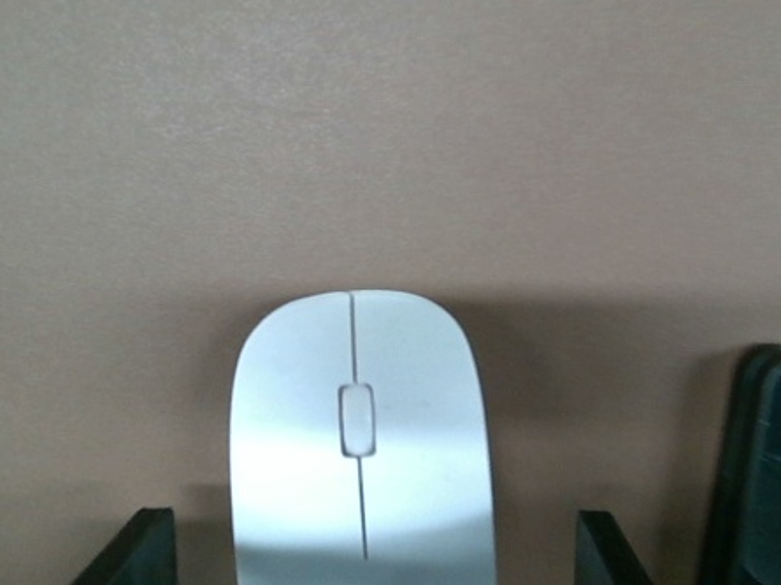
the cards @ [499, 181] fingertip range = cards not visible
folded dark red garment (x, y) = no folded dark red garment visible
